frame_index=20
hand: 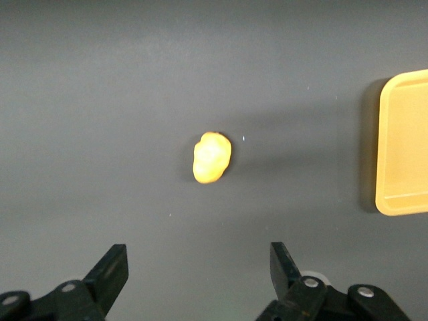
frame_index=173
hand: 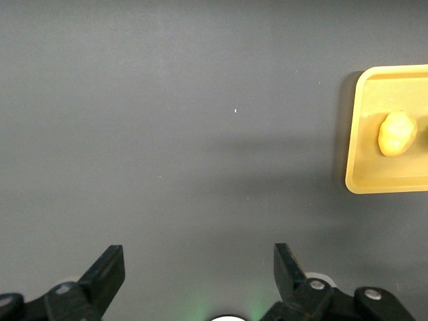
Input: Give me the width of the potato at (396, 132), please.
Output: 3 inches
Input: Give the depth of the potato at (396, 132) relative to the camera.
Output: 20 inches
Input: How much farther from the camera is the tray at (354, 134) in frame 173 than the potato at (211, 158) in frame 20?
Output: 3 inches
